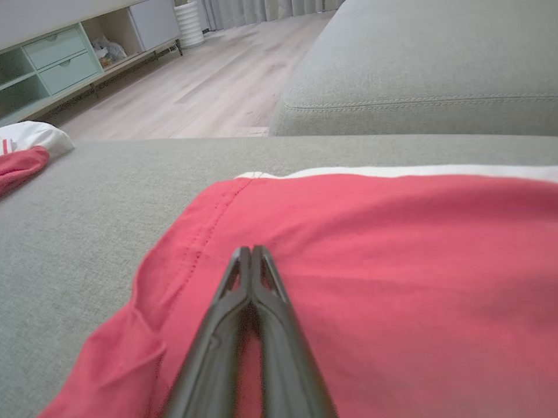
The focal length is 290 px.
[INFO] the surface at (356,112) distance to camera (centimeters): 41.9
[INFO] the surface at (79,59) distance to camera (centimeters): 181.6
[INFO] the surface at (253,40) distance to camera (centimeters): 259.6
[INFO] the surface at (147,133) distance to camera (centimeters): 140.1
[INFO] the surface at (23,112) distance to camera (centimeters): 154.9
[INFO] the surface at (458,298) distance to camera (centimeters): 9.9
